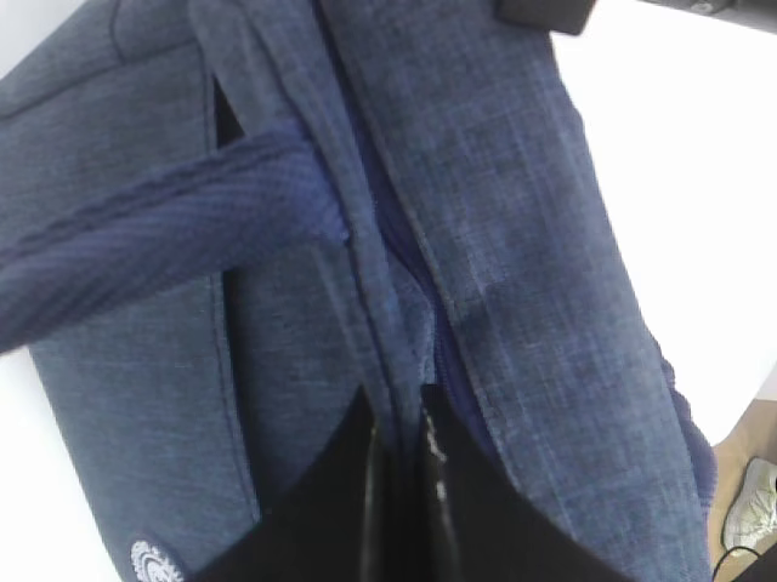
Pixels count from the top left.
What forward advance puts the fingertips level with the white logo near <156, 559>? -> 0.7 inches
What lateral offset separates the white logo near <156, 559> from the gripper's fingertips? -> 2.5 inches to the left
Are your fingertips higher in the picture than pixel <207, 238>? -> no
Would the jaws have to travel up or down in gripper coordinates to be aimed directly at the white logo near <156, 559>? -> down
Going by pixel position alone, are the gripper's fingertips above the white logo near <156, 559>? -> yes
